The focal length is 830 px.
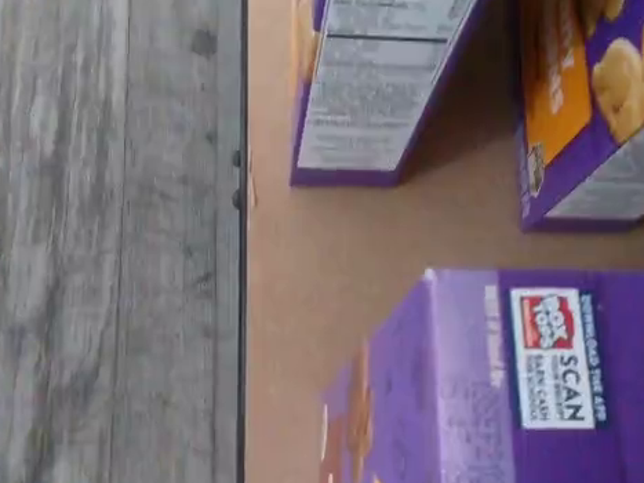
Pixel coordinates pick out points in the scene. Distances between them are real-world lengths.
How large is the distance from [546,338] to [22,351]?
0.32 metres

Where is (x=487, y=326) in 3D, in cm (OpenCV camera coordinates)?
(3.0, 1.5, 14.7)

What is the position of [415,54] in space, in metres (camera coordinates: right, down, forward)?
(0.029, -0.058, 0.256)

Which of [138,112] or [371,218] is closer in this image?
[371,218]

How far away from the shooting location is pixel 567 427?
14.2 centimetres

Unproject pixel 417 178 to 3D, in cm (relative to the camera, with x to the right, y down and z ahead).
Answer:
(4.3, -2.8, 37.2)

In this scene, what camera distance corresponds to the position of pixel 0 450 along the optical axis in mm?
390

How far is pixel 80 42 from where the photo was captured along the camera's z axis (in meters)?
0.45

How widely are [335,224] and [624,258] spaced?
0.426 ft

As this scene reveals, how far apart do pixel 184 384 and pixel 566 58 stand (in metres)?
0.23

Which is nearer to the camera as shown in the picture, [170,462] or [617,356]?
[617,356]

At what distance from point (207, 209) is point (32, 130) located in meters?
0.10

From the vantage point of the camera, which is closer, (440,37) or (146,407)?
(440,37)

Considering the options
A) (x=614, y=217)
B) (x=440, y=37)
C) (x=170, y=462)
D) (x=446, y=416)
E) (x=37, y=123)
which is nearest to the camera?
(x=446, y=416)

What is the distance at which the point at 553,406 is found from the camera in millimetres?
143

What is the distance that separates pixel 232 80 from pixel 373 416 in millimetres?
288

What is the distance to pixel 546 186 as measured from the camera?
13.36 inches

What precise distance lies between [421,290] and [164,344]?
275 mm

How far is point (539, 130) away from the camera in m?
0.34

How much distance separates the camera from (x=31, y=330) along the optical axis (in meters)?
0.41

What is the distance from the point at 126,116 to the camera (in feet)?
1.46

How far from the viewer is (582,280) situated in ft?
0.50

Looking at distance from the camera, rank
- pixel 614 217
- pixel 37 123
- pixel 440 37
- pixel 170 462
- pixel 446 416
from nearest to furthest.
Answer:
pixel 446 416 → pixel 440 37 → pixel 614 217 → pixel 170 462 → pixel 37 123
